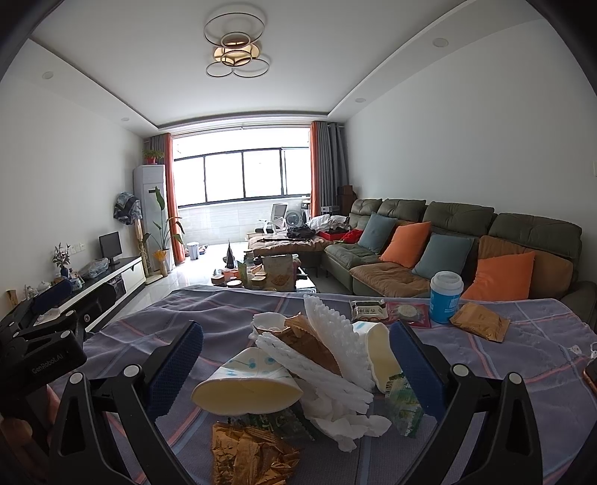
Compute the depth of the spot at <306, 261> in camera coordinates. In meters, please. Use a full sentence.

In camera coordinates, the spot at <306, 261> has a depth of 2.470m.

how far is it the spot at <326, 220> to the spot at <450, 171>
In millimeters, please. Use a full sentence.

Going straight from the spot at <326, 220> to the spot at <450, 171> covers 1702mm.

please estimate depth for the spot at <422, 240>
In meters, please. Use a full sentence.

The camera is separated from the spot at <422, 240> by 1.504m.

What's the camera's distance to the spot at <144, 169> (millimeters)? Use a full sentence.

The camera sees the spot at <144, 169> at a depth of 2644mm.

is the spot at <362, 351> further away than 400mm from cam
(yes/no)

No.

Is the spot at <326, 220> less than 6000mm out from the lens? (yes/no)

Yes.

